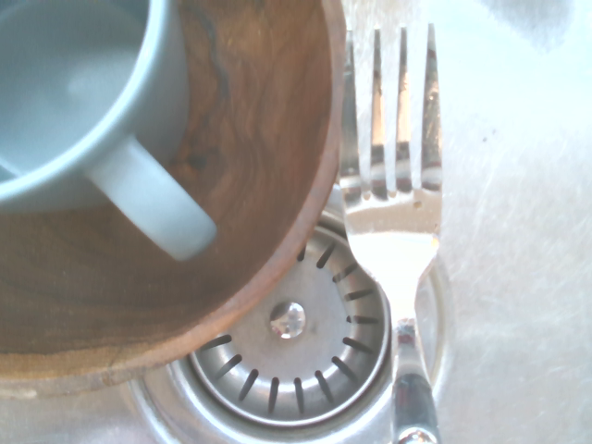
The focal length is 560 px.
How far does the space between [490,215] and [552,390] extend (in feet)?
0.216

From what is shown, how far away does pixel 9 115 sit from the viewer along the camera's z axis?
0.592 feet

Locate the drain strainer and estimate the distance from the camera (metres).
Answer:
[286, 362], 0.196 metres

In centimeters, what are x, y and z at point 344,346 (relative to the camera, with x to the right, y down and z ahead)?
(1.7, 4.5, 19.7)

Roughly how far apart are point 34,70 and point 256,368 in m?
0.123

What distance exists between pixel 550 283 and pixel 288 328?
0.097m

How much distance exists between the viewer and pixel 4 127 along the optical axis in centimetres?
18.0

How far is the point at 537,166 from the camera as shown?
20.8cm

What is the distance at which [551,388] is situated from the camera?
20.1 centimetres

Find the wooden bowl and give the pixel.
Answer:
[260,176]

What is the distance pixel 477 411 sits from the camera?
20.0 centimetres

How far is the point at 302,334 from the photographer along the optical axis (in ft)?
0.645

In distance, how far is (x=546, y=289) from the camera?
205 mm

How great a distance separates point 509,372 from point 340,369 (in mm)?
60

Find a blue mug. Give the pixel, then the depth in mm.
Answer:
(74,92), 183 mm

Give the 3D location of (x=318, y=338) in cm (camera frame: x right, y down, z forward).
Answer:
(0.8, 4.3, 19.7)

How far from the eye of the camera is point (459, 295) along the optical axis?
202 millimetres
